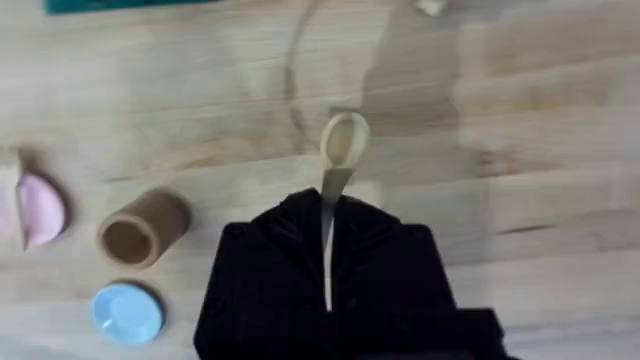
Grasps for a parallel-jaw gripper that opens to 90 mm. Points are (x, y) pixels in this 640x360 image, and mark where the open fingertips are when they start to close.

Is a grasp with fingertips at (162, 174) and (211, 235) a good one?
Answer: No

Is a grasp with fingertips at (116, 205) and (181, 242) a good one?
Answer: Yes

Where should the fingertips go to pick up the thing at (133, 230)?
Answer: [[117, 197], [174, 257]]

